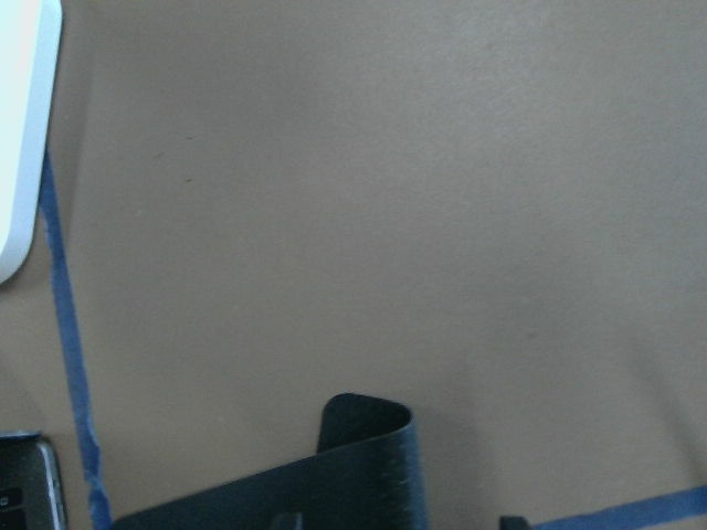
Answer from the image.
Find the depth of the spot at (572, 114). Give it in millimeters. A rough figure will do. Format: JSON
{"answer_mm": 215}

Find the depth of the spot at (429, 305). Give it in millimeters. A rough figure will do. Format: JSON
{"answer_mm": 214}

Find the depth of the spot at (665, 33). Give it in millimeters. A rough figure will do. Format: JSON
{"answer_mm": 214}

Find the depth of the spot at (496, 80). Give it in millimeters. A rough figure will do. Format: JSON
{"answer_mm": 223}

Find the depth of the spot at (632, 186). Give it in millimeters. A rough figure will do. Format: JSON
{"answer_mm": 208}

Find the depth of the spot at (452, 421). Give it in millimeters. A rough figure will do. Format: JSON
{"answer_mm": 206}

